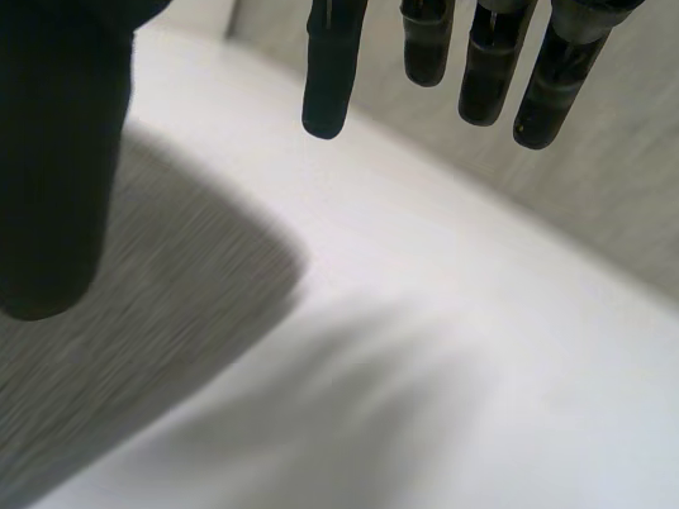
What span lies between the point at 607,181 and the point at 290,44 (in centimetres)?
52.8

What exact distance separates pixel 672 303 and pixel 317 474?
52.3 centimetres

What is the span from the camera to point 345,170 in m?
0.519

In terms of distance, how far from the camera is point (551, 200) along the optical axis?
2.025ft

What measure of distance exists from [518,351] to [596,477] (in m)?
0.091

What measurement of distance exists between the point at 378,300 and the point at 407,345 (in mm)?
39

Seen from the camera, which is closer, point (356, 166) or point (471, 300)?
point (471, 300)

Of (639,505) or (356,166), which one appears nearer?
(639,505)

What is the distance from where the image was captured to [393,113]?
72.9cm

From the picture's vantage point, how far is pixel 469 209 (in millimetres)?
568

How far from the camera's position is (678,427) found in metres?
0.329

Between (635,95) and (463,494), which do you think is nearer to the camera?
(463,494)

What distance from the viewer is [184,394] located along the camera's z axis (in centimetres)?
20.3

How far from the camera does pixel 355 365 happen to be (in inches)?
10.09

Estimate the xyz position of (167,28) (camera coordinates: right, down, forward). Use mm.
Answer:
(-276, -364, 794)

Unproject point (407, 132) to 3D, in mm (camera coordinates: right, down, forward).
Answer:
(97, -175, 720)

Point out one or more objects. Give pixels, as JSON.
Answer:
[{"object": "towel", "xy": [93, 364]}]

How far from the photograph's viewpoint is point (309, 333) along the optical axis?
264mm
